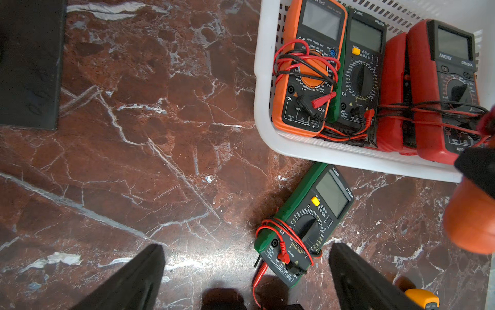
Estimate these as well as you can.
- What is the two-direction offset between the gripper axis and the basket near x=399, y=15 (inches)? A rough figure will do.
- Aligning the claw with the basket near x=399, y=15 in gripper coordinates takes 10 inches to the right and 6 inches up.
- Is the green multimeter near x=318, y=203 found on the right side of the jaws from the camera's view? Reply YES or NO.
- YES
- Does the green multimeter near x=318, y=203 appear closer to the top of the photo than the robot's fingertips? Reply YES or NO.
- YES.
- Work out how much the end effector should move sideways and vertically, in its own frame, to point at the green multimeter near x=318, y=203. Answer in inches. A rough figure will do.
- To center the green multimeter near x=318, y=203 on the tool axis, the gripper moves 4 inches to the right and 3 inches down.
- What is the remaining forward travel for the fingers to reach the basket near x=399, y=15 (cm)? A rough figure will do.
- Only counting the approach direction, the basket near x=399, y=15 is forward of the fingertip plane by 28 centimetres.
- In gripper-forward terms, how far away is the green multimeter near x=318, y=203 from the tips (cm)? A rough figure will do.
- Moving straight along its axis, the tool tip reaches the level of the green multimeter near x=318, y=203 after 13 centimetres.
